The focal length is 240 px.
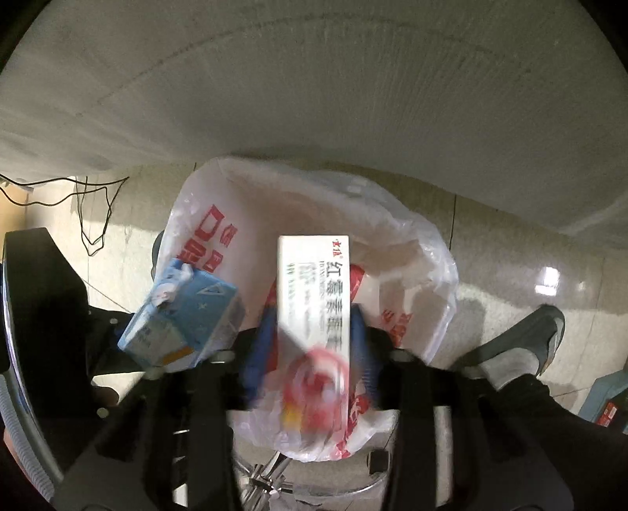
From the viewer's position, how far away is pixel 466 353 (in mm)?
339

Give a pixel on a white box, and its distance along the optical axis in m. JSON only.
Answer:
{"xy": [314, 291], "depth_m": 0.100}

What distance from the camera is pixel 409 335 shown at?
0.183 metres

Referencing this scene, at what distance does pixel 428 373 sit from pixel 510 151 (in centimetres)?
10.1

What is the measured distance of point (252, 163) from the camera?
0.180 meters

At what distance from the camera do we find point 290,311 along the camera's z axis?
9.9cm

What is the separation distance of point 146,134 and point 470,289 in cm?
47.1

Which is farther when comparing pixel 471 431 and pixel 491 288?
pixel 491 288

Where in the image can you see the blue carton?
[185,315]

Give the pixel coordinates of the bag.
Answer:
[412, 256]

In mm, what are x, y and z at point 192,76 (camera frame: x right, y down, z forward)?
(-48, -69, 67)

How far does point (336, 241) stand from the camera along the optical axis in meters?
0.105

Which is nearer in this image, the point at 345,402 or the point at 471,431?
the point at 471,431

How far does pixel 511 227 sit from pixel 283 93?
1.445ft

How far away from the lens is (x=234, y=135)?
5.39 inches

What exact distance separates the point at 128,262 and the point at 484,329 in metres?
0.845

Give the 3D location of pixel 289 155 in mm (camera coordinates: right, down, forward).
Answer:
(-19, -72, 170)

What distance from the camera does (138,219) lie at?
0.503 m

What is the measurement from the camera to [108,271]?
1.796 feet

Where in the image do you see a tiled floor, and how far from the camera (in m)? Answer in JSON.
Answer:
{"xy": [510, 256], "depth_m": 0.329}

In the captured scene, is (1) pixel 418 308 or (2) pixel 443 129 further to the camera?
(1) pixel 418 308
